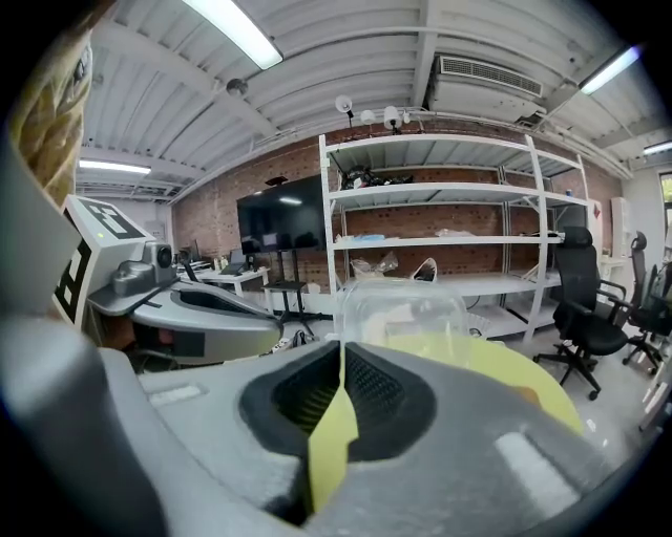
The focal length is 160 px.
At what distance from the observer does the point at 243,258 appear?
201.7 centimetres

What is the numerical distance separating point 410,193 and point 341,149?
0.694 m

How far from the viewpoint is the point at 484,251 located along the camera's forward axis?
1497 millimetres

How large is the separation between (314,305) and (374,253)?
1.132 m

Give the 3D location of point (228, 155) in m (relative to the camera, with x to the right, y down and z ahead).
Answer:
(-2.148, -2.120, 2.363)

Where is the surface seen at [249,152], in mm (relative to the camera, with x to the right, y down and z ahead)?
(-1390, -1743, 1978)

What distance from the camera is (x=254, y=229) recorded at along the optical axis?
70.13 inches

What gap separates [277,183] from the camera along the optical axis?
168.3 centimetres

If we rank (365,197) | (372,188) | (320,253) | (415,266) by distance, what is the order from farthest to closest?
(320,253), (415,266), (365,197), (372,188)

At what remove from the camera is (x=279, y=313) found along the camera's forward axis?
234.1 centimetres

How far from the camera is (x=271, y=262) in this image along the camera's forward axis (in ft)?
7.382

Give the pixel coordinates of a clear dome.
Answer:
(405, 306)

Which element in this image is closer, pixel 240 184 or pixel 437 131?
pixel 437 131

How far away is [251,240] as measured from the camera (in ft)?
6.005

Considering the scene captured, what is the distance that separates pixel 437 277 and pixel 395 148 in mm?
1351

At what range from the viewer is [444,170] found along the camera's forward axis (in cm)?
149.8

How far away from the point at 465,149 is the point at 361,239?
4.395 ft

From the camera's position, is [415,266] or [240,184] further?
[240,184]
